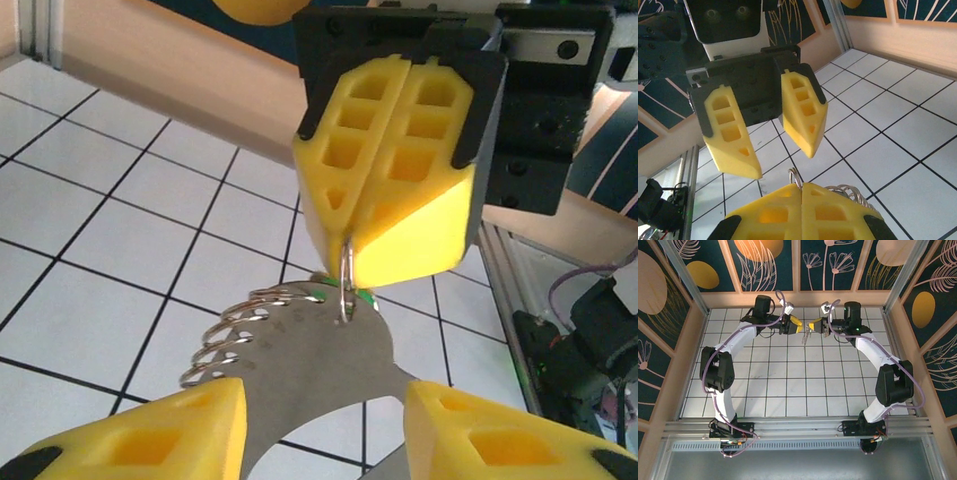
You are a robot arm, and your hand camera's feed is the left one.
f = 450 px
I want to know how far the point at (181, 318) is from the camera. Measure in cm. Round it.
40 cm or so.

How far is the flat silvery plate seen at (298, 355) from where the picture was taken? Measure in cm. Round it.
Estimated at 12 cm.

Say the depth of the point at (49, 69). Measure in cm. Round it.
Approximately 59 cm.

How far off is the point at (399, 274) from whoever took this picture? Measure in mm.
Estimated at 118 mm.

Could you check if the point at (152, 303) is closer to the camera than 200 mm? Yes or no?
No.

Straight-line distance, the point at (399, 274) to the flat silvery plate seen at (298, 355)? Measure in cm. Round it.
Somewhere around 4 cm.

